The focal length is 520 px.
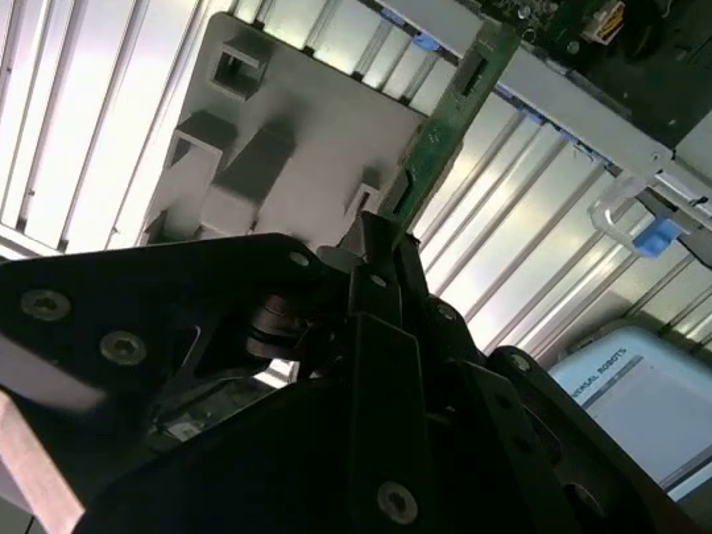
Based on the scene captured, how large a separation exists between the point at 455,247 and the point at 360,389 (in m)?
0.389

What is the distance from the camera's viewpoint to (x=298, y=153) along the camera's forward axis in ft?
1.359

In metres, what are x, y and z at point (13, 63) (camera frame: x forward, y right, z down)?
(0.399, -0.265, -0.157)

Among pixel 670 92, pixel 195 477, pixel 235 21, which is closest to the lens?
pixel 195 477

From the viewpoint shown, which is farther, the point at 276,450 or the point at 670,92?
the point at 670,92

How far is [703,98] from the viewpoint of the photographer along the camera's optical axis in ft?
0.781

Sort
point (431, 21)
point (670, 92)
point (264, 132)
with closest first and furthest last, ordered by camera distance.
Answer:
point (431, 21) < point (670, 92) < point (264, 132)

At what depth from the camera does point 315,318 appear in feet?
0.373

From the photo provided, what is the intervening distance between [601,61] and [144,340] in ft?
1.185

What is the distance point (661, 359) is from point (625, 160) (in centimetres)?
29.4

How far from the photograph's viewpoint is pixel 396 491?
65 mm

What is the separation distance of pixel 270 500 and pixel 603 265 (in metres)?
0.454

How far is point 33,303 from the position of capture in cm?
7.1

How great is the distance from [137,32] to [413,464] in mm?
407

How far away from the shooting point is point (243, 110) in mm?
400

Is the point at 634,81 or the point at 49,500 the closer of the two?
the point at 49,500

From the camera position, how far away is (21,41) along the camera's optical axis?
1.280ft

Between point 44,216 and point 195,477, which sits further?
point 44,216

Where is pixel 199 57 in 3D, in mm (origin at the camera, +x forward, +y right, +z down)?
(382, -115, -154)

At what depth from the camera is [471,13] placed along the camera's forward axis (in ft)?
0.696

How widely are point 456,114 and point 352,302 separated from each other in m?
0.079

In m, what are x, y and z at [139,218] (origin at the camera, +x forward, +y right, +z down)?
(0.462, -0.193, -0.043)

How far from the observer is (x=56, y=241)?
478 mm
